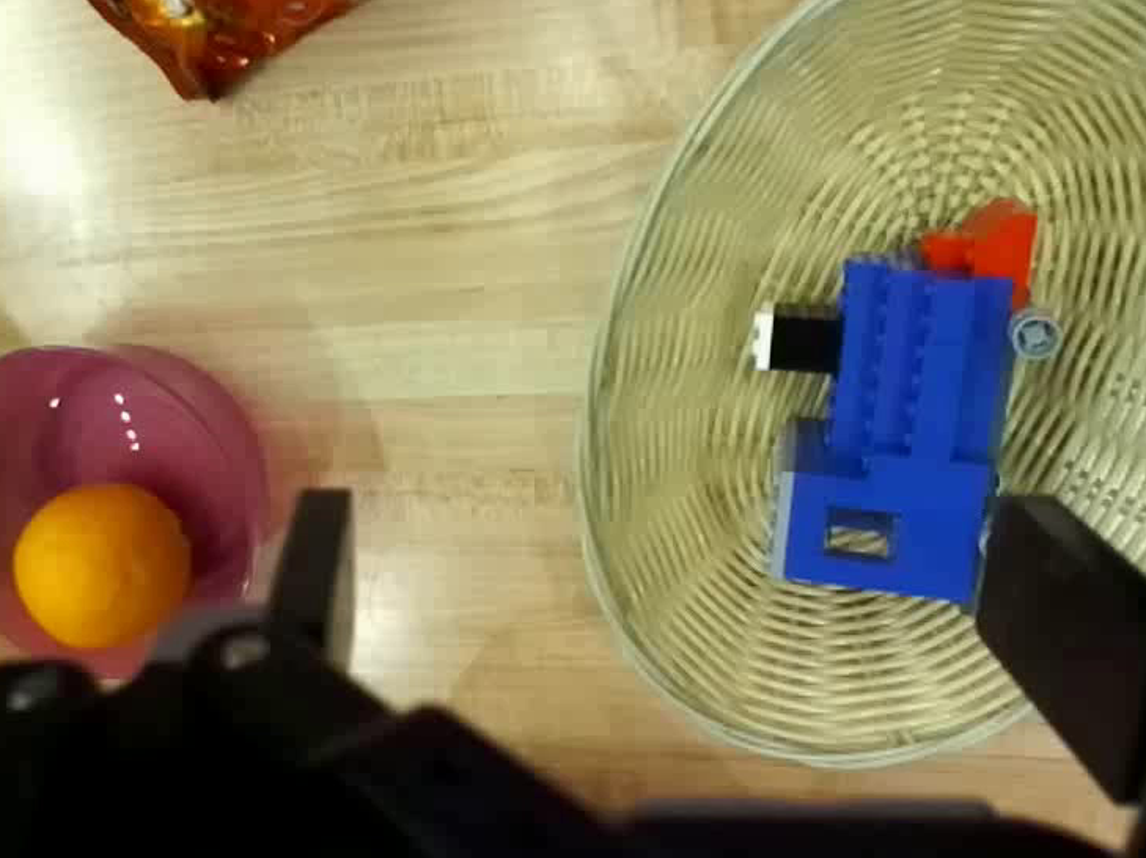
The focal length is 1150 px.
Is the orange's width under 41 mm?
No
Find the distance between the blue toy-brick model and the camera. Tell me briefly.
It's 296 mm away.
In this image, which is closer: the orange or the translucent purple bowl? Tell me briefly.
The orange.
